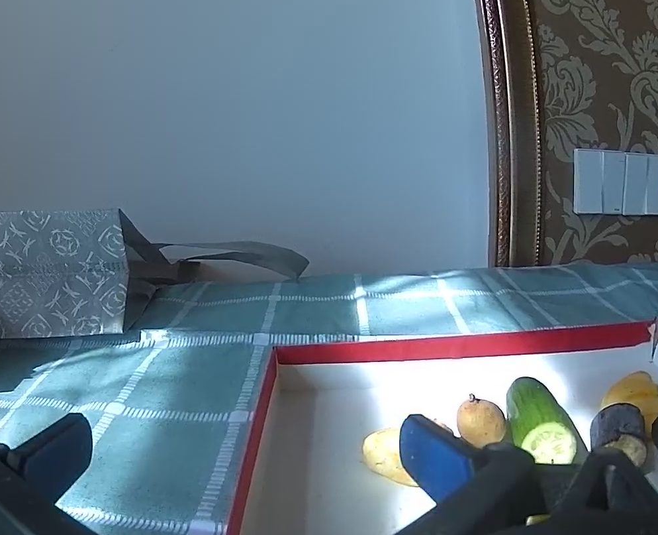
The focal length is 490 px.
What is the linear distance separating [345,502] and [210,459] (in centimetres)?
8.8

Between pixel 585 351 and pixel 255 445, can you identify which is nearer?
pixel 255 445

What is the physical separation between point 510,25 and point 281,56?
1.039 ft

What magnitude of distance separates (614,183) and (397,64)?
350 millimetres

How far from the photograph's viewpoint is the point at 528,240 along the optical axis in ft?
2.09

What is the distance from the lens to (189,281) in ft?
2.00

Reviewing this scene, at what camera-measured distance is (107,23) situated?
627 millimetres

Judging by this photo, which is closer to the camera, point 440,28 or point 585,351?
point 585,351

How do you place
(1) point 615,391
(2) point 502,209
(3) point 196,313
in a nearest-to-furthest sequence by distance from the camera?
(1) point 615,391, (3) point 196,313, (2) point 502,209

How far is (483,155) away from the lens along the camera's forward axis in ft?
2.22

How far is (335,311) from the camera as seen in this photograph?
1.555 feet

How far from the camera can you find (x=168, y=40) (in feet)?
2.09

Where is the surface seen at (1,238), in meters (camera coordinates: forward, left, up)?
(0.405, 0.316, 0.033)

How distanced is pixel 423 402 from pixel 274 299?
0.24 meters

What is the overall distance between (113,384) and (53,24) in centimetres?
61.2

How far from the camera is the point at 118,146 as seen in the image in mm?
677

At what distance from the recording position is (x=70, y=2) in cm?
61.3

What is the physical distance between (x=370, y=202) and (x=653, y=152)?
1.488ft

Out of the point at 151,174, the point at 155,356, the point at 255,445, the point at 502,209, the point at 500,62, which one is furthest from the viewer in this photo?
the point at 151,174

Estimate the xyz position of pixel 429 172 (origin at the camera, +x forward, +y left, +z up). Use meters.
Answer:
(0.687, -0.145, 0.135)

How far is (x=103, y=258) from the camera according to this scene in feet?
1.39

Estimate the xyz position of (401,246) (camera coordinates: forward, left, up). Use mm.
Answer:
(717, -106, 31)

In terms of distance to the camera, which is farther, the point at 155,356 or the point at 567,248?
the point at 567,248
